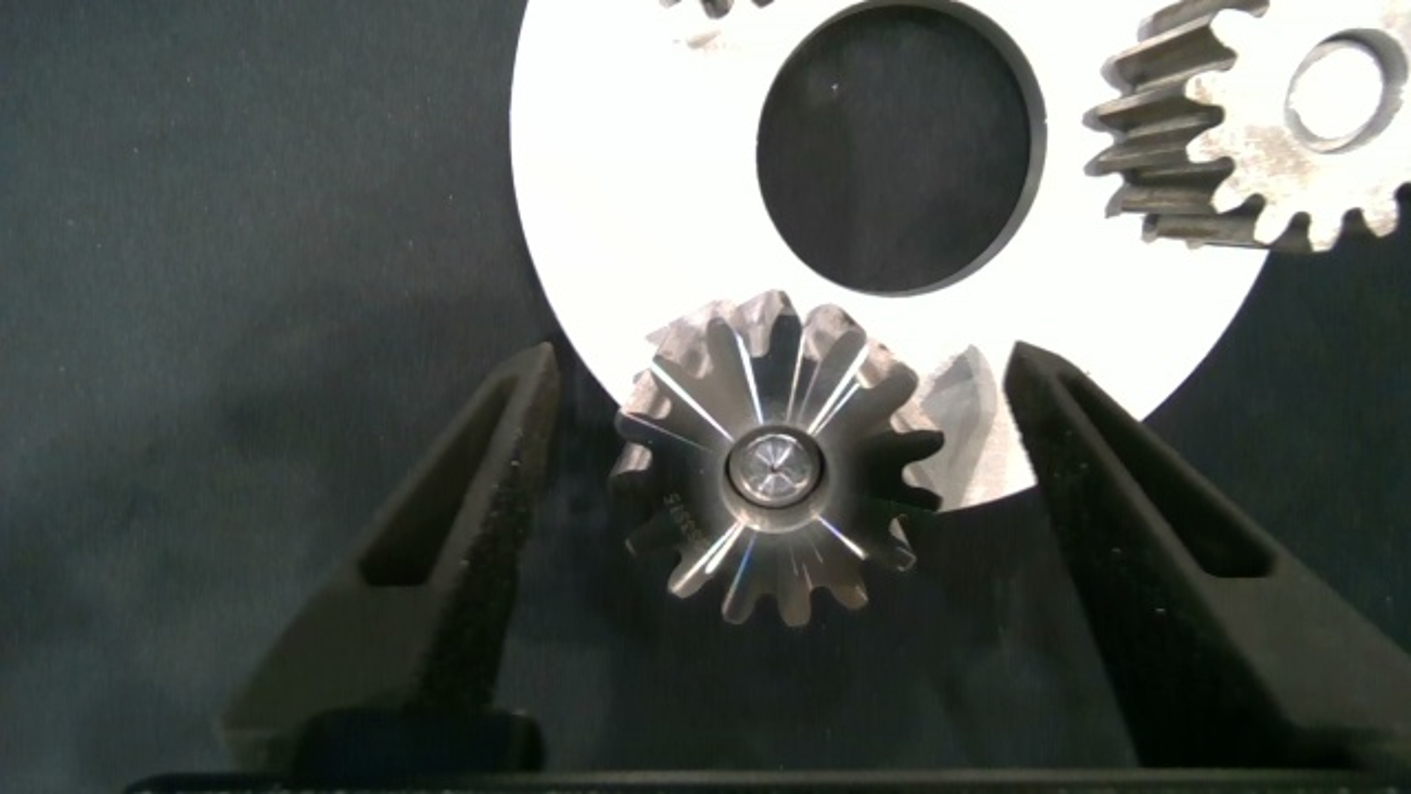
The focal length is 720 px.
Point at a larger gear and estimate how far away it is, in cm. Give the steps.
Pixel: (770, 477)
Edges: (768, 594), (789, 299)
Apparent span = sqrt((789 - 768)^2 + (594 - 299)^2) = 296 px
Actual span: about 4.5 cm
Depth = focal length * actual span / apparent span = 720 * 4.5 / 296 = 10.9 cm
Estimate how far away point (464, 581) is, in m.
0.080
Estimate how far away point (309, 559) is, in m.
0.154
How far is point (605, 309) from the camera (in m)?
0.129
